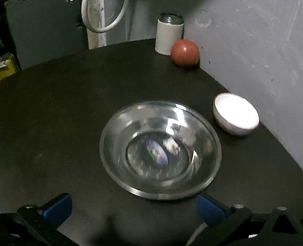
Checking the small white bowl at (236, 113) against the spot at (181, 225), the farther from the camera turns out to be the small white bowl at (236, 113).
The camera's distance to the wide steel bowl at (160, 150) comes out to 11 inches.
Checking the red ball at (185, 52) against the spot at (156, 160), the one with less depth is the spot at (156, 160).
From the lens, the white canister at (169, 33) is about 19 inches away.
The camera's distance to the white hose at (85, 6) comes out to 20 inches.
